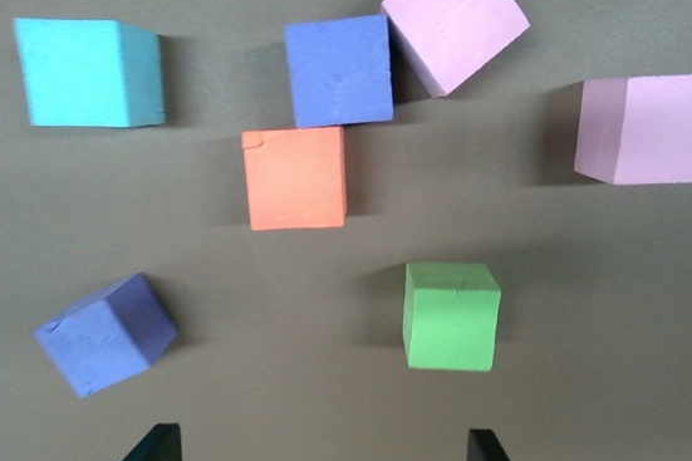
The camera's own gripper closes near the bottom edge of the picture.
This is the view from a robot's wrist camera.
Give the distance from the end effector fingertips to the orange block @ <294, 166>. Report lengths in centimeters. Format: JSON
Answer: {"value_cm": 18.8}
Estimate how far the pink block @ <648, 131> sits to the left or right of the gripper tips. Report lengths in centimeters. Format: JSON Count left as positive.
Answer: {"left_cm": -18.7}
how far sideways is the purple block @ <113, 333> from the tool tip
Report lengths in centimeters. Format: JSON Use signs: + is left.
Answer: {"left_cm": 16.0}
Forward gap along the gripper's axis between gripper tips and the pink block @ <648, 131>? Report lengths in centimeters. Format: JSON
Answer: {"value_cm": 14.0}
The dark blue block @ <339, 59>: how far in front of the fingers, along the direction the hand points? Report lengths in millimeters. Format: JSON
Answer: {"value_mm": 133}
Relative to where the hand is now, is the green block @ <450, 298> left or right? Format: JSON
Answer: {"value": "right"}
